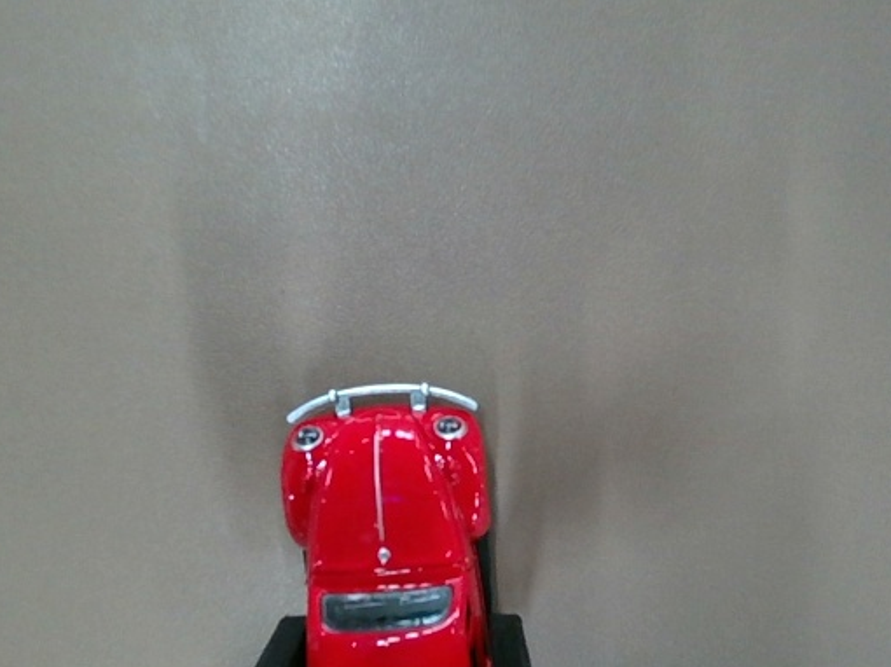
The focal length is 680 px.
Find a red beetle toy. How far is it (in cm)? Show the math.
Location: (386, 489)
Edges: (308, 604), (482, 590)
Apparent size = √((482 − 308)² + (604 − 590)²) = 175 px
Physical size ≈ 3.5 cm
Distance from the camera = focal length × physical size / apparent size = 680 × 3.5 / 175 = 13.6 cm
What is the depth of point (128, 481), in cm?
16.5
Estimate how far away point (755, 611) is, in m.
0.167
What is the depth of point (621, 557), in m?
0.166
